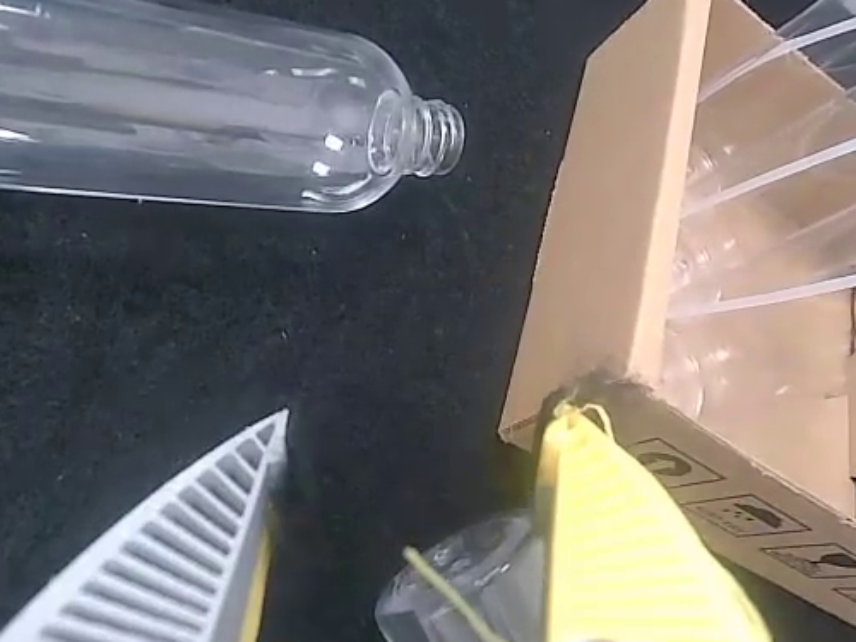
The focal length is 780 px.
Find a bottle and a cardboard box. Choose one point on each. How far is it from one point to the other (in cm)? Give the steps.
Bottle: pixel (103, 91), depth ≈ 14.8 cm
Cardboard box: pixel (822, 473), depth ≈ 26.9 cm
Difference in the image plane ≈ 22.5 cm
Depth difference = 26.9 - 14.8 = 12.1 cm
Straight-line distance = sqrt(difference in the image plane^2 + depth difference^2) = sqrt(22.5^2 + 12.1^2) = 25.5 cm
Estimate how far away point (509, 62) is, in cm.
25.7
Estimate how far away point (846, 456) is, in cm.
28.0
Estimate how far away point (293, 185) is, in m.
0.18
